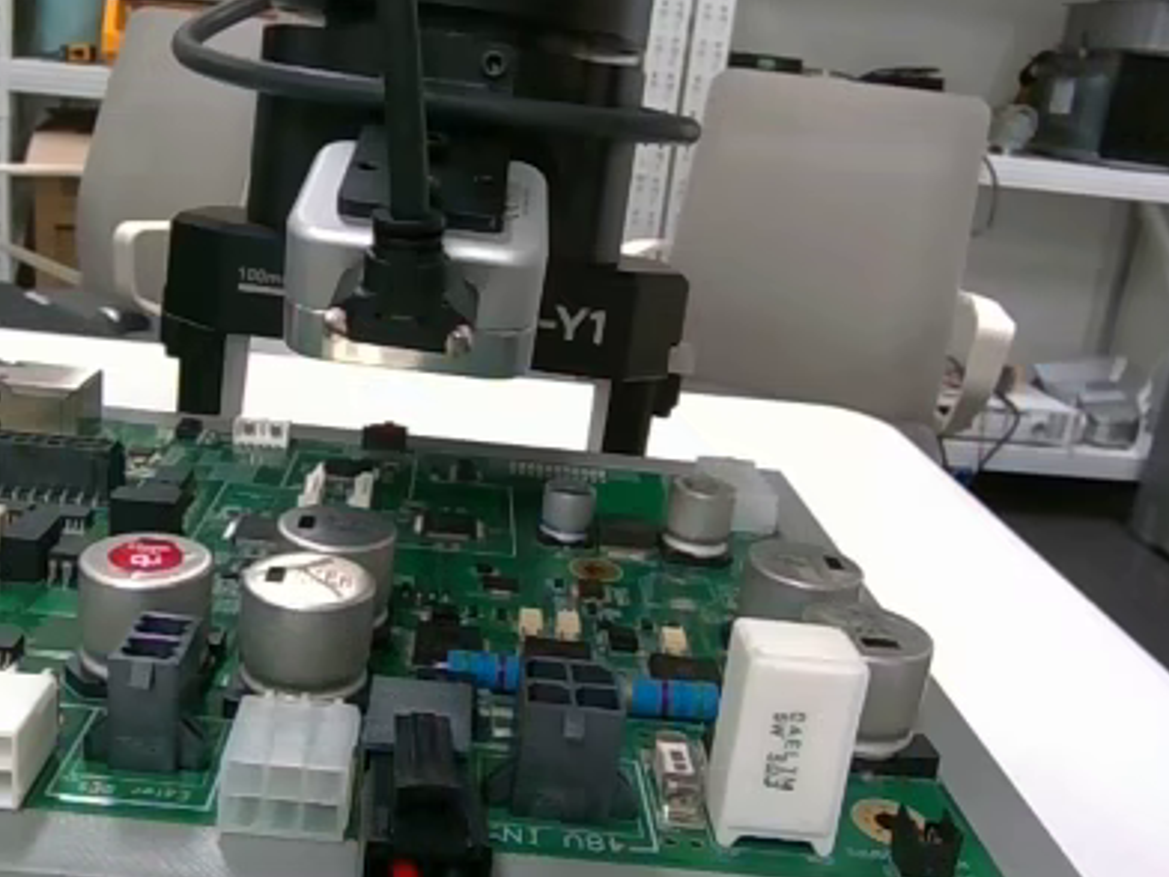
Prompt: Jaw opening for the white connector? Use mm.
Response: 15 mm

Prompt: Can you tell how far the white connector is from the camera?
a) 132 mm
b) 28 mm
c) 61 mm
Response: a)

